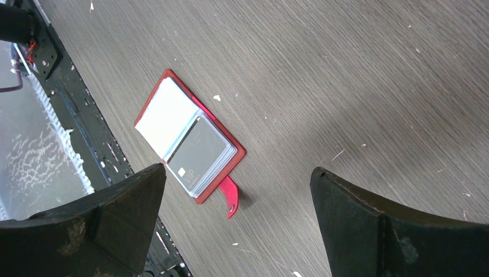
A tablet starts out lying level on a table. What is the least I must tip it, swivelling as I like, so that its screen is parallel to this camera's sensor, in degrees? 27°
